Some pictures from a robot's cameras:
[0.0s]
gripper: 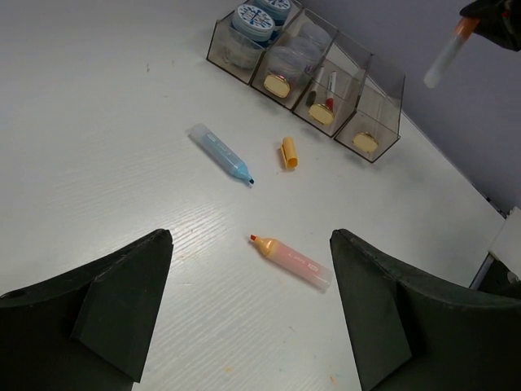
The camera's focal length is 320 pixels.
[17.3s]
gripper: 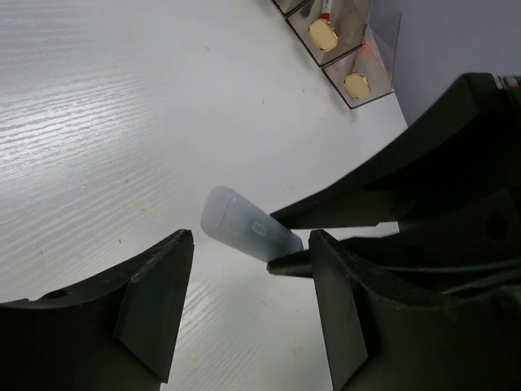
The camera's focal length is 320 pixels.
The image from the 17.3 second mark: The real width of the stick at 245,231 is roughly 2.2 cm.
